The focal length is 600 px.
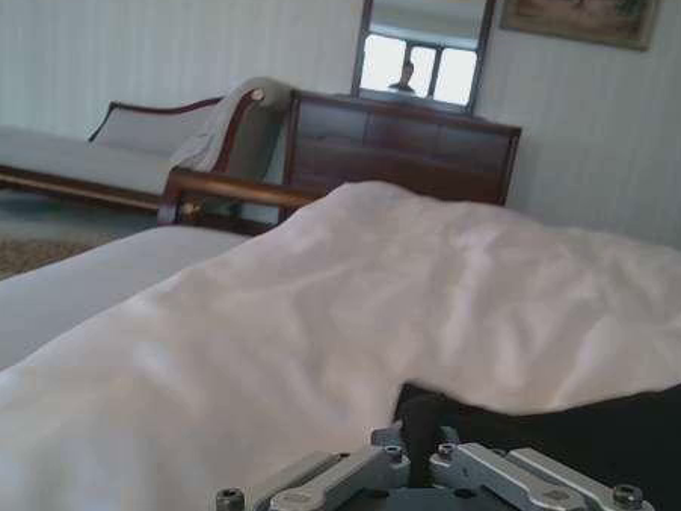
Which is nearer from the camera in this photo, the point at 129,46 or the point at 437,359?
the point at 437,359

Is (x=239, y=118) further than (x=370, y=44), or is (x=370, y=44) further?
(x=370, y=44)

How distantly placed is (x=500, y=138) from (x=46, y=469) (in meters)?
2.946

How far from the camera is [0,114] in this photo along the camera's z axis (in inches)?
151.80

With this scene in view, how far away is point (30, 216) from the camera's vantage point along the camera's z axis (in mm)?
3262

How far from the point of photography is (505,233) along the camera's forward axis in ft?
3.562

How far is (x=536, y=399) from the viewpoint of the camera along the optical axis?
1.415ft

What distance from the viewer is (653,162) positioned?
329.2 centimetres

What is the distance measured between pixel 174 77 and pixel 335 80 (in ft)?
3.165

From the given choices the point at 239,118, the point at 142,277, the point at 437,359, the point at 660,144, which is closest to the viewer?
the point at 437,359

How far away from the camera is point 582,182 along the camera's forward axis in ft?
11.087

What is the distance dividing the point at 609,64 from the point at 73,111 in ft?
10.314

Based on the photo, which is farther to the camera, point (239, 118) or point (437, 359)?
point (239, 118)

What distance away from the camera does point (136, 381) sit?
310 millimetres

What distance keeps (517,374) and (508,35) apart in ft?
10.517

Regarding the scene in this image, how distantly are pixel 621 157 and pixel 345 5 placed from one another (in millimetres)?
1772

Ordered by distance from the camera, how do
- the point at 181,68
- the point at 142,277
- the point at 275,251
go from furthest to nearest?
the point at 181,68
the point at 142,277
the point at 275,251

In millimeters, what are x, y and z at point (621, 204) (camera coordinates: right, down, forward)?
(1626, -293, 3366)

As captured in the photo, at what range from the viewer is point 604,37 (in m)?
3.214

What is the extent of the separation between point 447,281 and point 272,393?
40.4cm

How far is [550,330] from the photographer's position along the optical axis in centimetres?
58.9

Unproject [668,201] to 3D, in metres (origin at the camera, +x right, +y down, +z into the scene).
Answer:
(1.880, -0.309, 3.317)

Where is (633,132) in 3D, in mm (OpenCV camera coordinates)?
(1644, -690, 3283)
